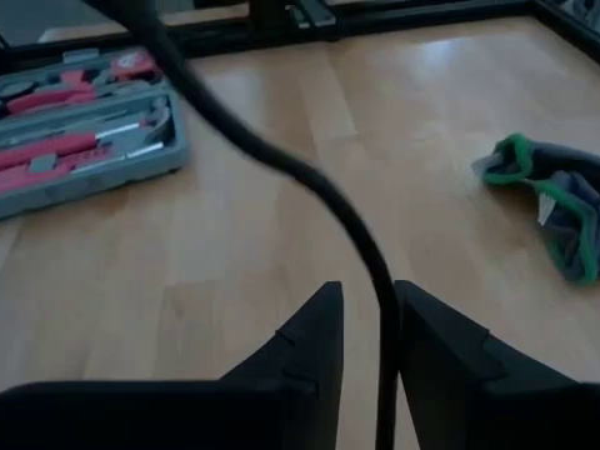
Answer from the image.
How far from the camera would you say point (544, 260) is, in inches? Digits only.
10.7

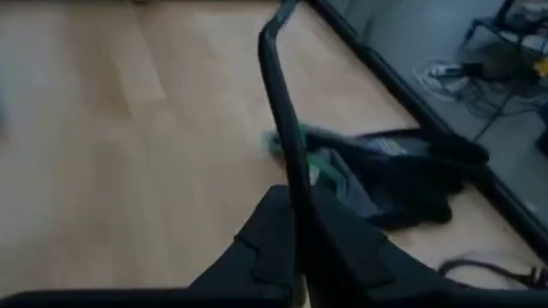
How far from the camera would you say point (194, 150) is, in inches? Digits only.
16.4

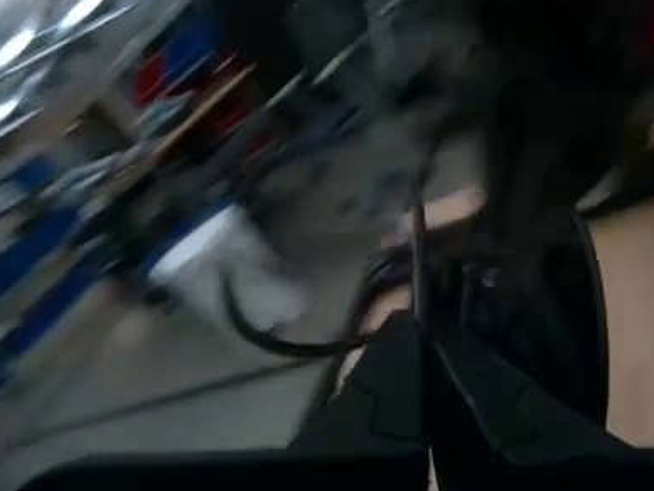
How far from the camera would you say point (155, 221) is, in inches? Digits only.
155.3

